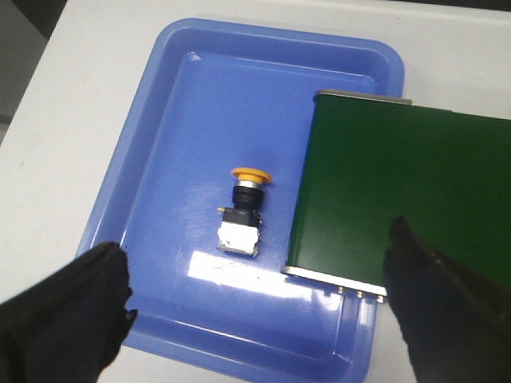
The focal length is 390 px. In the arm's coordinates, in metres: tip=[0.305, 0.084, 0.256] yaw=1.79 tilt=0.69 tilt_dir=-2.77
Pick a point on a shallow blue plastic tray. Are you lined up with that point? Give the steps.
Shallow blue plastic tray: pixel (168, 120)
Where the gripper would land if lowered vertically: (280, 301)
Gap right in the picture ~ -0.118 m
Gap up in the picture ~ 0.181 m
Picture right, in the arm's axes = (cos(yaw), sin(yaw)) = (cos(1.79), sin(1.79)) = (-0.217, 0.976)
Picture up, in the arm's axes = (-sin(yaw), cos(yaw)) = (-0.976, -0.217)
Move = gap right * picture right + gap up * picture up = -0.118 * (-0.217, 0.976) + 0.181 * (-0.976, -0.217) = (-0.151, -0.154) m
Target = tip + move = (0.305, 0.084) + (-0.151, -0.154) = (0.154, -0.070) m
Distance to move = sqrt((-0.151)**2 + (-0.154)**2) = 0.216 m
Lined up (within 0.02 m)? 0.216 >= 0.02, so no
